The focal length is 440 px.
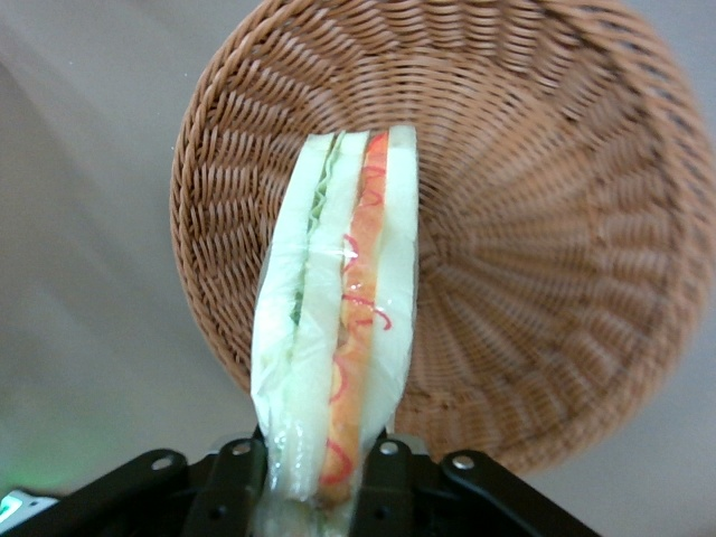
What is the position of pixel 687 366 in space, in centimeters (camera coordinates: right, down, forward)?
(19.5, 5.5, 25.8)

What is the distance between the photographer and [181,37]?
296mm

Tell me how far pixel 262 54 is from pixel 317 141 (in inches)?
3.87

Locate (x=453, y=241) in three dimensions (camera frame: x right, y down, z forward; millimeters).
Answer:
(57, -21, 268)

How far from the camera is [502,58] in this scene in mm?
228

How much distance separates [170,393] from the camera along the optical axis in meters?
0.396

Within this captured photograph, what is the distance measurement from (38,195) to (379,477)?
1.357ft

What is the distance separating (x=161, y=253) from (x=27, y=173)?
14.5 centimetres

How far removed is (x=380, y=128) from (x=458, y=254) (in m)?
0.090

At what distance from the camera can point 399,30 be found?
233 mm

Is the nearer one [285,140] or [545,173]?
[545,173]

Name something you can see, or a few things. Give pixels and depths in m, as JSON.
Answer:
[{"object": "sandwich", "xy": [336, 335], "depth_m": 0.129}]

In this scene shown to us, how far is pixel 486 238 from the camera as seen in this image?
0.857ft

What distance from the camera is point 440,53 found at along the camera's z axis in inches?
9.47

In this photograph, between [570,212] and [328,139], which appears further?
[570,212]

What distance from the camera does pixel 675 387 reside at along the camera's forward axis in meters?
0.263

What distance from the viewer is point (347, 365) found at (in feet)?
0.414

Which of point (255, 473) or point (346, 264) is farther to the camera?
point (346, 264)
